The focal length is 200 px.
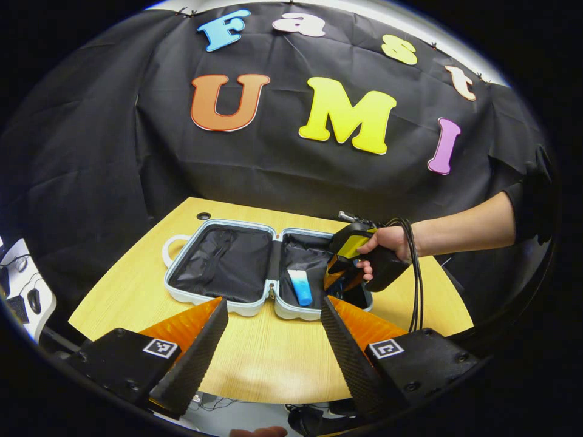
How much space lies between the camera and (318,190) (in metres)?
0.752

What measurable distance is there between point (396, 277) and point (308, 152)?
56.0 centimetres

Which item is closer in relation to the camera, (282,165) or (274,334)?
(274,334)

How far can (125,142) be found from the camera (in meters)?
0.503

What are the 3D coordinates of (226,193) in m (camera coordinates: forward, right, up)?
(0.773, -0.268, 0.121)

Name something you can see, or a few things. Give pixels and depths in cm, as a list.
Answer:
- tube [300,286]: 43.8 cm
- table [269,357]: 27.2 cm

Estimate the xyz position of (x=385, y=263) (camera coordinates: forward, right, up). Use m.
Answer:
(0.270, 0.148, -0.078)

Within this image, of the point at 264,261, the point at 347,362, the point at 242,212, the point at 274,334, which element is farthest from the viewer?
the point at 242,212

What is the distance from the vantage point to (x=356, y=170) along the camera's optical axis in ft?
2.269

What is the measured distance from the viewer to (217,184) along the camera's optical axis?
2.453 feet

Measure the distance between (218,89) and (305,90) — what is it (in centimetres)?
31.8

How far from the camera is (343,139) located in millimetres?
634

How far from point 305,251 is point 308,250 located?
0.014 m

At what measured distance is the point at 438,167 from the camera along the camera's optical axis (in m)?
0.655

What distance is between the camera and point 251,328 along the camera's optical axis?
0.326 m

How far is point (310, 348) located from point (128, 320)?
0.391 m

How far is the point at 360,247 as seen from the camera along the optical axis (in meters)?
0.328
